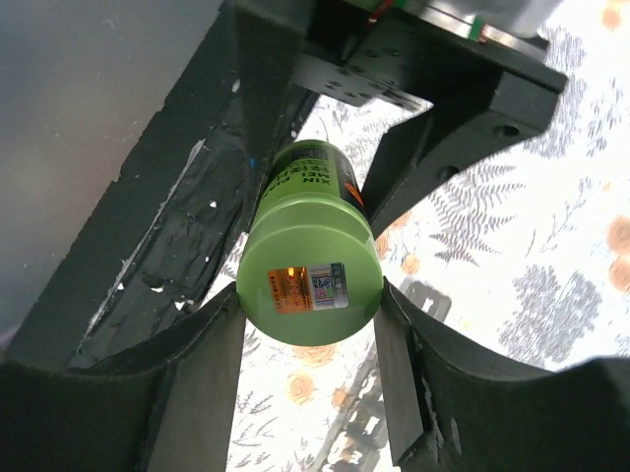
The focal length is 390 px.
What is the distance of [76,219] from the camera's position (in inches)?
14.10

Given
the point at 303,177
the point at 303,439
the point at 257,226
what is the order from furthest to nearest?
the point at 303,439
the point at 303,177
the point at 257,226

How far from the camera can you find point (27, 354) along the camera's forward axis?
0.339 m

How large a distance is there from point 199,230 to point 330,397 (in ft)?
0.641

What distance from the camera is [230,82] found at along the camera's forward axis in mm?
383

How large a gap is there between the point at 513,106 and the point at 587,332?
35.0 cm

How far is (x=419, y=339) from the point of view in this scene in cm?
9.1

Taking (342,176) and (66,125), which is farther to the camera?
(66,125)

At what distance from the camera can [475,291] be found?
36.7cm

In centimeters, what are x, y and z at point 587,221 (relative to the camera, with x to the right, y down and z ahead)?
(27.2, -1.9, 38.3)

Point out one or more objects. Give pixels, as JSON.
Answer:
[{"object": "strip", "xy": [359, 433]}]

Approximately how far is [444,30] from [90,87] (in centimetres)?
38.6

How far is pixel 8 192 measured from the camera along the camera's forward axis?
1.178ft

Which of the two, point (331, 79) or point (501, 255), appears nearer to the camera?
point (331, 79)

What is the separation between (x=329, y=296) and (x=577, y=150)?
0.388 meters

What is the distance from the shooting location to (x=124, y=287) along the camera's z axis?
1.158 feet

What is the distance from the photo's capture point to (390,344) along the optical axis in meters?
0.086

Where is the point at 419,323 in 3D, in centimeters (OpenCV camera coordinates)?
(2.7, 2.1, 9.9)
